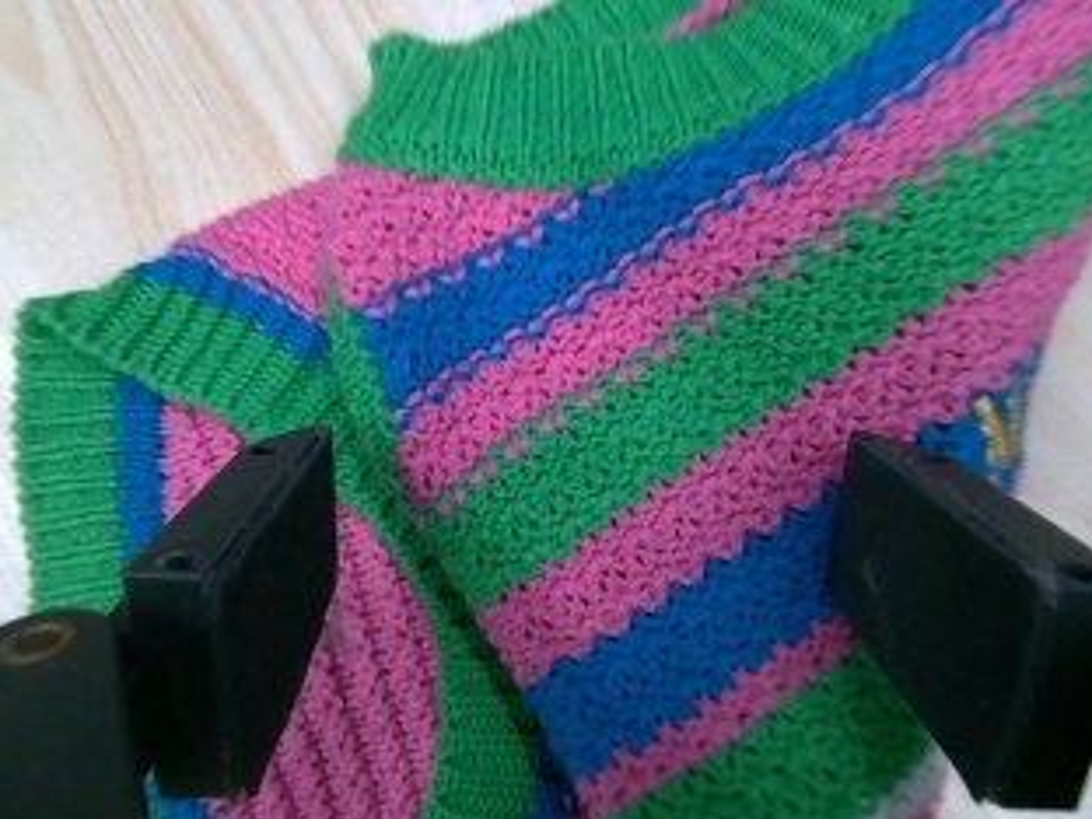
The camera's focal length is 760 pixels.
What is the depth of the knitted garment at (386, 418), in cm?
11.2
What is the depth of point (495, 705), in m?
0.119
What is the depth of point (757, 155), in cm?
11.1
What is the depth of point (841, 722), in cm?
8.3
